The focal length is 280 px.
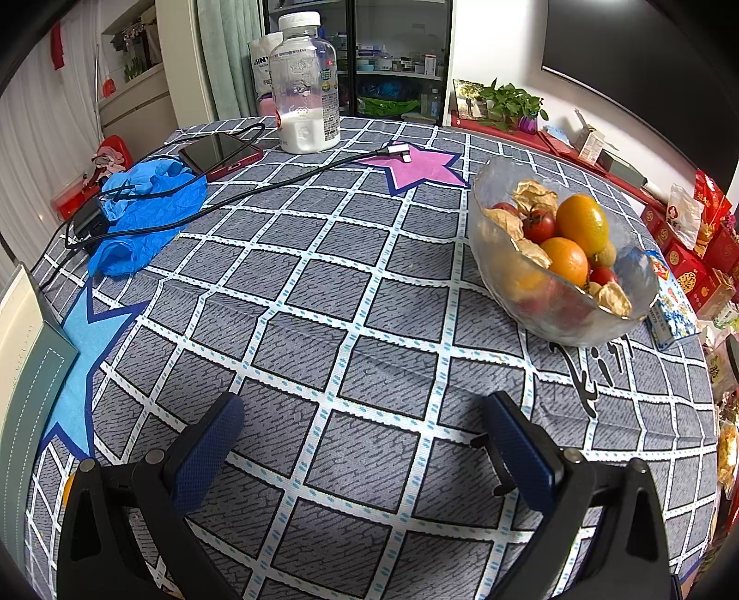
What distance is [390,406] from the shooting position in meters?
0.113

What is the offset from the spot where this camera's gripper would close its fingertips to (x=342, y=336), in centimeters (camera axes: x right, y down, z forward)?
(-1.0, -2.4, 0.2)

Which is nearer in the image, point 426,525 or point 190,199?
point 426,525

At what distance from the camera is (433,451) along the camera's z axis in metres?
0.102

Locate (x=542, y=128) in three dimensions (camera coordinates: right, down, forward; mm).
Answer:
(1113, -1161, 1221)

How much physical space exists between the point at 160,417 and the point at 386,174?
0.245 metres

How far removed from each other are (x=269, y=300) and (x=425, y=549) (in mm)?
139

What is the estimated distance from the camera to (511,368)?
123 mm

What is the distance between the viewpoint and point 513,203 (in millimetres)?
158

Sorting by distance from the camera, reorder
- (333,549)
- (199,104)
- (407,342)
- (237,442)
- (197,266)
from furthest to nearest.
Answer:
(199,104) > (197,266) > (407,342) > (237,442) > (333,549)

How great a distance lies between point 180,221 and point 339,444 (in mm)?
212

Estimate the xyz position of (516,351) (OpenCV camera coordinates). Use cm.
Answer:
(7.7, 1.9, 12.8)

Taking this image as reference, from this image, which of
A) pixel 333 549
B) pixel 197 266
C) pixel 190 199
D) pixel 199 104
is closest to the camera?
pixel 333 549

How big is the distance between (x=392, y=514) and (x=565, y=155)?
5.600ft

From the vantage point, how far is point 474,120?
1.260 meters

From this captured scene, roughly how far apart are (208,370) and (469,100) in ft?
5.994

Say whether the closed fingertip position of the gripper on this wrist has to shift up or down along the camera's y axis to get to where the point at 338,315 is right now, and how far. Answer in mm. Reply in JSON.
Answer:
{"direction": "up", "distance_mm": 34}

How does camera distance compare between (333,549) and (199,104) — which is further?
(199,104)

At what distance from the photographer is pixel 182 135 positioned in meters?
0.374

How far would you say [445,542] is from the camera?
79 millimetres

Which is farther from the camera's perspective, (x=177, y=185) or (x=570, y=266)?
(x=177, y=185)

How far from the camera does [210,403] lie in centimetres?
11.2

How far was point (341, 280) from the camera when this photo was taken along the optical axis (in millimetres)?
154

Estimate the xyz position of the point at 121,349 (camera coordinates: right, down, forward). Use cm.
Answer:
(-14.7, 2.2, 12.4)

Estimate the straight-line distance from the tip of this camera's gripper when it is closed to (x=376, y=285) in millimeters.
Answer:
55

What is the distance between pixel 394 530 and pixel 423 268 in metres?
0.134

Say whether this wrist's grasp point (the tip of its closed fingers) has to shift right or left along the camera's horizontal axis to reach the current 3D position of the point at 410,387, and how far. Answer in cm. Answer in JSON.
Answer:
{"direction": "right", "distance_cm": 2.0}
